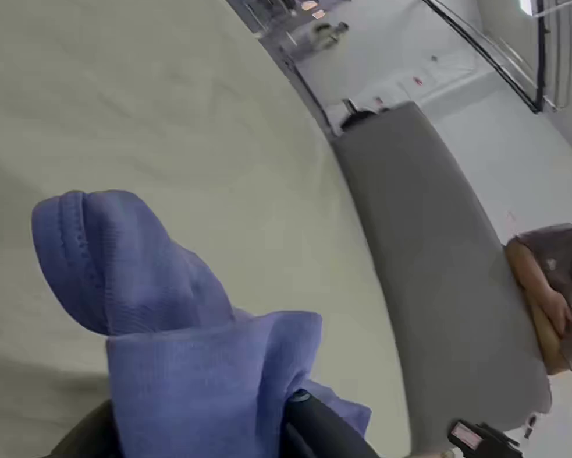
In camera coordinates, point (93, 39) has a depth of 10.1 in.
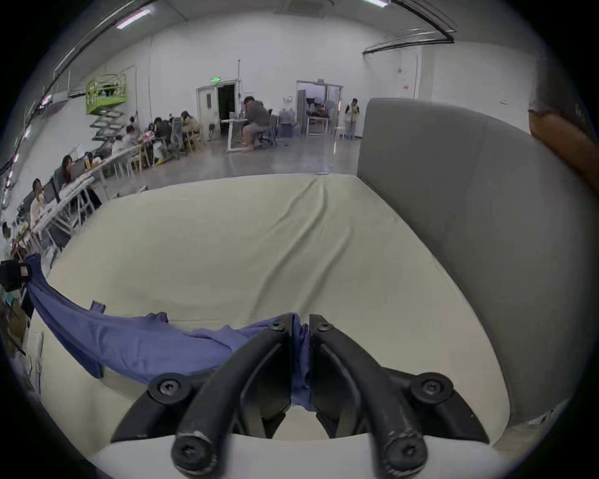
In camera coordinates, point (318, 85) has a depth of 185.7 in.
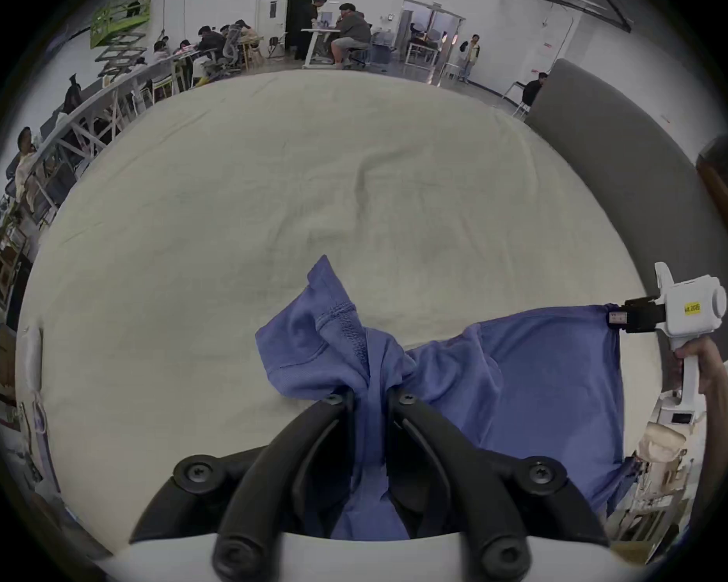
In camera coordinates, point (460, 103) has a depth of 23.9 in.
